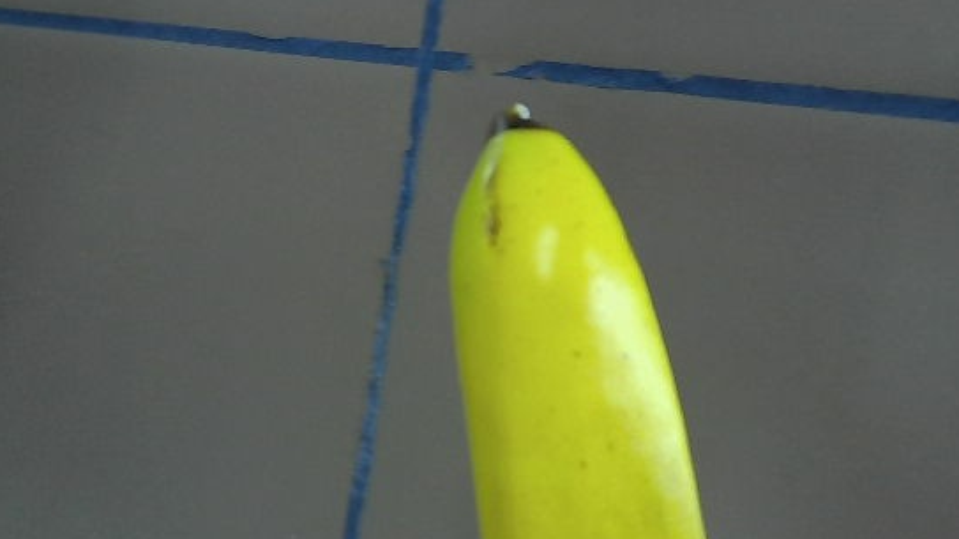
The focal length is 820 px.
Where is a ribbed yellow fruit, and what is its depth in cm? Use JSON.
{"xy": [588, 506], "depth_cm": 12.3}
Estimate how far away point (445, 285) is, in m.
0.439
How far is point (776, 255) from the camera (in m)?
0.379
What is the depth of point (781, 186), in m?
0.380
